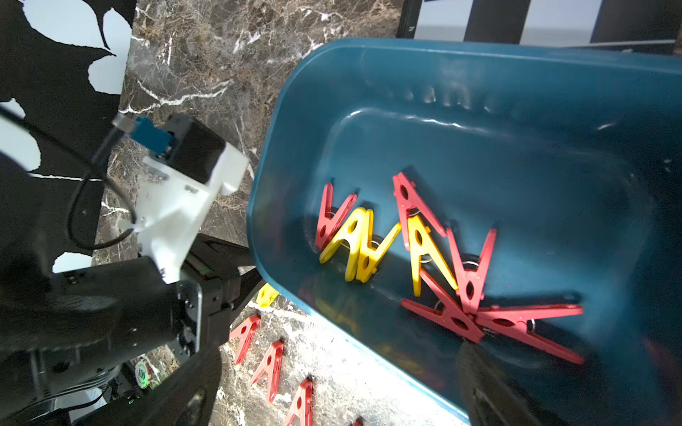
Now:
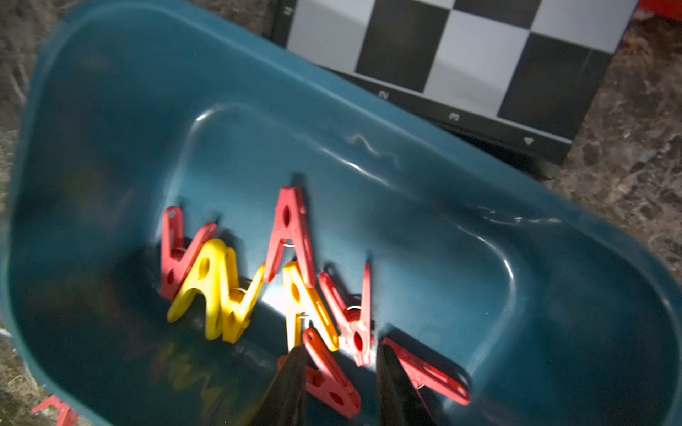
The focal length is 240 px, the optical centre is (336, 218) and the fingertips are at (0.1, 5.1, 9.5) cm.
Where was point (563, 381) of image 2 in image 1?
out of view
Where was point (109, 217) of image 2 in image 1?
[279, 197]
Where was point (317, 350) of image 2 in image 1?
[439, 286]
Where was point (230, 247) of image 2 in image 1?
[371, 210]
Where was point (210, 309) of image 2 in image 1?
[352, 254]
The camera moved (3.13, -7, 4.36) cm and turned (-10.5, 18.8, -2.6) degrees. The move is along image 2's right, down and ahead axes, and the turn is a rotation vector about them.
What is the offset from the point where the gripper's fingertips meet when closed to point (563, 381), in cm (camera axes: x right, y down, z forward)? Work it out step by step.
Match in image 1: out of view, so can't triangulate
Depth by eye ≈ 10.3 cm
Right of the camera ≈ 9.8 cm
Down from the camera ≈ 6.6 cm
From the fingertips = (right, down, depth) − fingertips = (9.8, 6.6, 10.3) − (0.1, 5.1, 9.5) = (9.7, 1.5, 0.8) cm
Between the fingers? no
